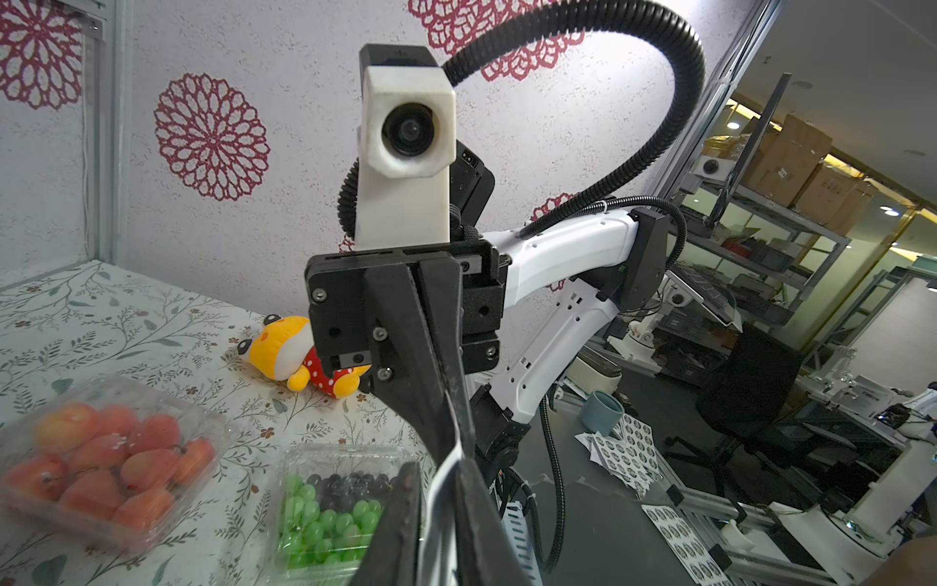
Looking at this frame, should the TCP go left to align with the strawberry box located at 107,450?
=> yes
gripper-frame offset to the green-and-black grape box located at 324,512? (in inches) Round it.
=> left: 5 in, down: 11 in and forward: 6 in
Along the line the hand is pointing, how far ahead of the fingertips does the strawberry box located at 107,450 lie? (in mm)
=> approximately 153 mm
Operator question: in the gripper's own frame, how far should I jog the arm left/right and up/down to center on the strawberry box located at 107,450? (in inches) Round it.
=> left: 13 in and down: 7 in
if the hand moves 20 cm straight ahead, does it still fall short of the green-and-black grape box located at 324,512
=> no
